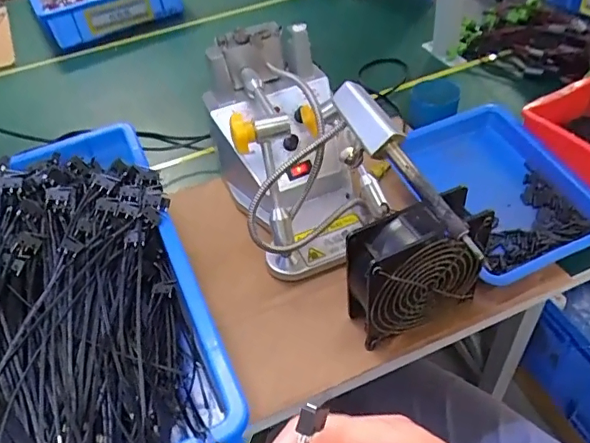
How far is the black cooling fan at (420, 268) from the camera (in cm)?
43.8
